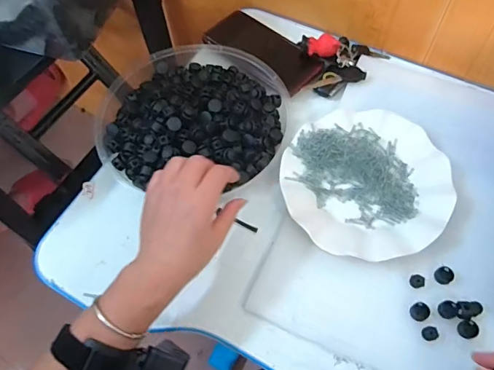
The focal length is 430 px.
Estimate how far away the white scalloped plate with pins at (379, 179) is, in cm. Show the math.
Edges: (279, 186), (454, 186)
Real span ≈ 19.5 cm
Span in pixels = 454 - 279 = 175 px
Distance = focal length · real span / span in pixels = 430 · 19.5 / 175 = 47.9 cm
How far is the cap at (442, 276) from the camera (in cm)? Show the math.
Edges: (433, 275), (454, 275)
Real span ≈ 2.1 cm
Span in pixels = 454 - 433 = 21 px
Distance = focal length · real span / span in pixels = 430 · 2.1 / 21 = 43.0 cm
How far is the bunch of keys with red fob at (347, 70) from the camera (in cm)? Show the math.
Edges: (307, 56), (388, 56)
Real span ≈ 10.7 cm
Span in pixels = 388 - 307 = 81 px
Distance = focal length · real span / span in pixels = 430 · 10.7 / 81 = 56.8 cm
